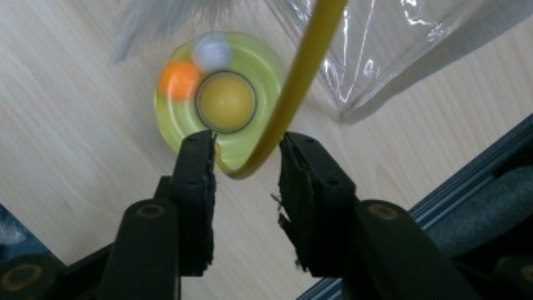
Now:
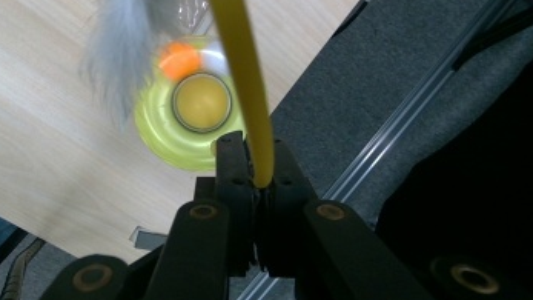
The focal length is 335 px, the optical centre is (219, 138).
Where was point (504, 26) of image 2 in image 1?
out of view
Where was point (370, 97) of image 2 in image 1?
hidden
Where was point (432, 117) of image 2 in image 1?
[461, 218]
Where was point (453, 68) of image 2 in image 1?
[494, 175]
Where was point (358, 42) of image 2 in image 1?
hidden
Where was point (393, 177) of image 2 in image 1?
hidden
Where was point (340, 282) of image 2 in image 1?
on the gripper
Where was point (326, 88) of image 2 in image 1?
hidden
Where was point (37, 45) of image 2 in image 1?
hidden
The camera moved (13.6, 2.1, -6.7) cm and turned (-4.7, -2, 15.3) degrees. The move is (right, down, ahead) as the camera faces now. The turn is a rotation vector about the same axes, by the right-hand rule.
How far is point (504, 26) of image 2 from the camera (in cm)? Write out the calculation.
In image 1: out of view, so can't triangulate
Depth by eye ≈ 102.2 cm
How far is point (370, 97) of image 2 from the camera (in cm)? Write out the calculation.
In image 1: hidden, so can't triangulate
Depth by eye ≈ 110.0 cm
